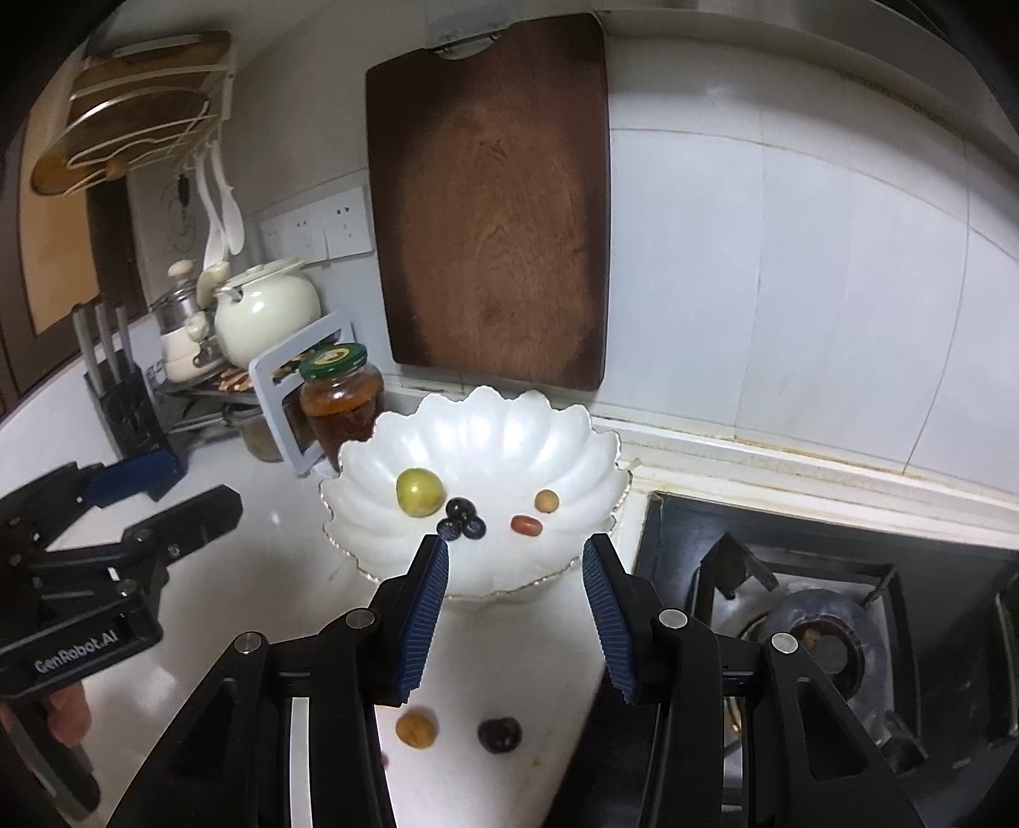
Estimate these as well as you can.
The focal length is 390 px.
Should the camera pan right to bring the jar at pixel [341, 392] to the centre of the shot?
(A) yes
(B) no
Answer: (B)
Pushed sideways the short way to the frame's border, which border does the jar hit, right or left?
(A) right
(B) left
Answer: (B)
